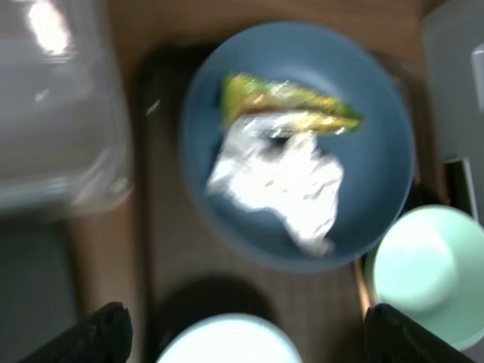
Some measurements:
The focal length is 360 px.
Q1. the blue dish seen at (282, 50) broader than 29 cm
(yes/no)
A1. No

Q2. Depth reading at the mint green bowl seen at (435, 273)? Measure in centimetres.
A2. Roughly 34.6 cm

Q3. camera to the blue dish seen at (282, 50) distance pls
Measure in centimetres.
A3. Roughly 30.7 cm

